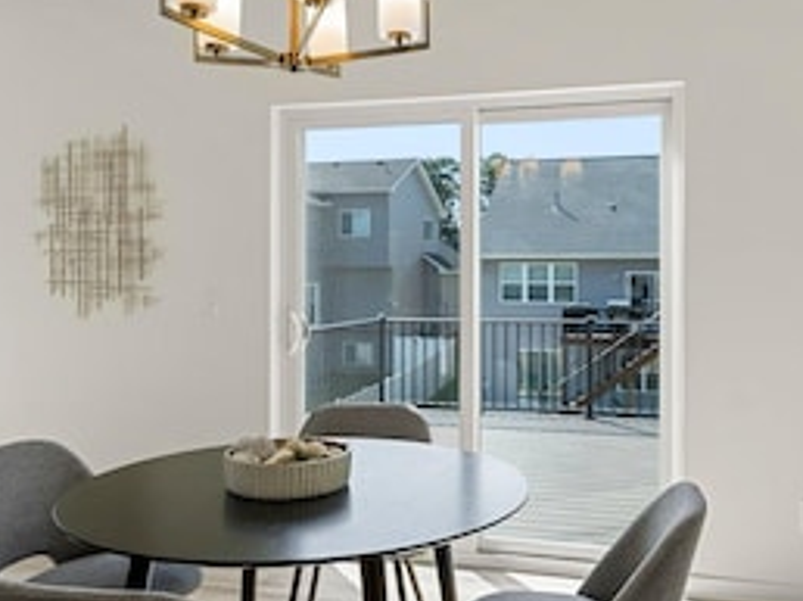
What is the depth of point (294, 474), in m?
1.979
